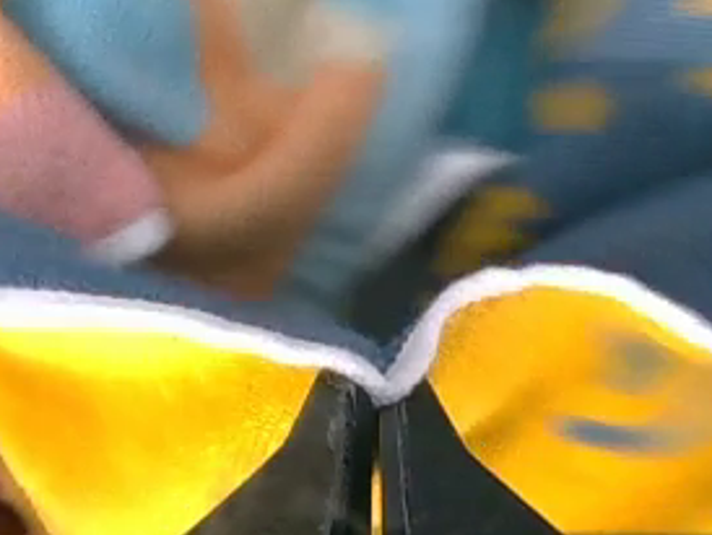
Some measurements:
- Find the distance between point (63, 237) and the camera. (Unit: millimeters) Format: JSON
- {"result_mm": 194}
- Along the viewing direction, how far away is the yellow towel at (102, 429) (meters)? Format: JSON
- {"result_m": 0.180}
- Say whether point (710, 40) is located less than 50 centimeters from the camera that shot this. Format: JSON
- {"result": true}
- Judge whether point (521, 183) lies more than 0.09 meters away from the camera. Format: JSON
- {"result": true}
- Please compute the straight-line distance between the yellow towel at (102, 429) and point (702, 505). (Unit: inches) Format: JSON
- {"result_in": 5.5}
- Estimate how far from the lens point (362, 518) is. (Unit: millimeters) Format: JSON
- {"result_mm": 93}
